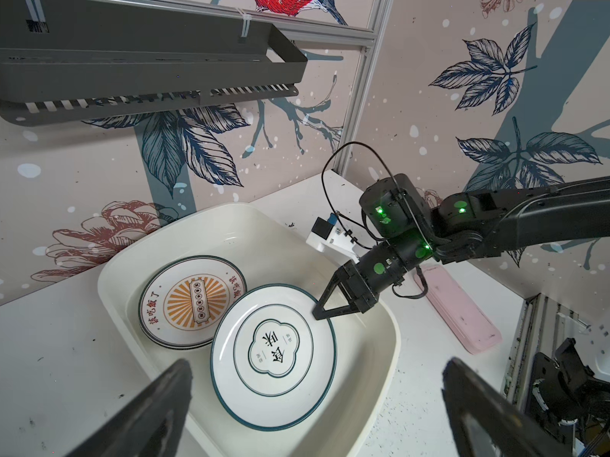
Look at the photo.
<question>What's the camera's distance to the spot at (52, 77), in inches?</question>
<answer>Roughly 9.9 inches.</answer>
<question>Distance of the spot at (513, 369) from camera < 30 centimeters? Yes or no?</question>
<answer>No</answer>
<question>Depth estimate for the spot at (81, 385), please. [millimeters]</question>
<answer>Depth: 398 millimeters.</answer>
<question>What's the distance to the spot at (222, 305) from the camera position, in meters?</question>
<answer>Somewhere near 0.493 meters.</answer>
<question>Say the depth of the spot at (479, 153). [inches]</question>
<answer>Looks like 25.9 inches.</answer>
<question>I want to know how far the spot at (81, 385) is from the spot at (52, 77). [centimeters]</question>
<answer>My estimate is 38.9 centimeters.</answer>
